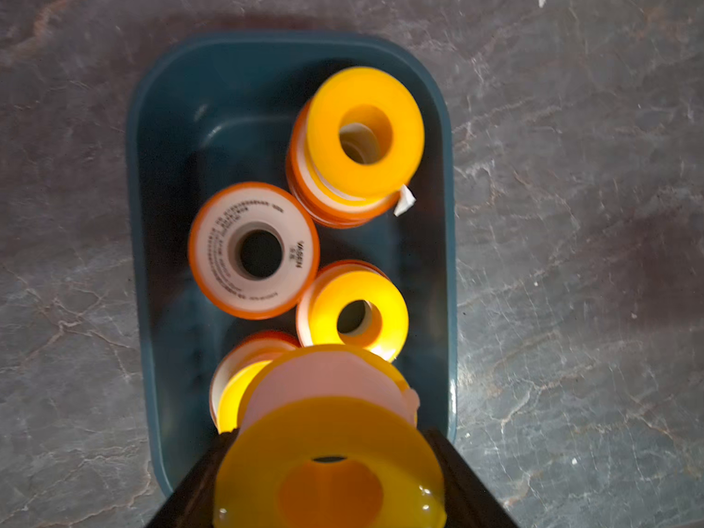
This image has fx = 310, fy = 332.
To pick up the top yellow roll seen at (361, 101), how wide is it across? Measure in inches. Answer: 2.3 inches.
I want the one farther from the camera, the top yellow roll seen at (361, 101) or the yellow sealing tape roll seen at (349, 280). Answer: The yellow sealing tape roll.
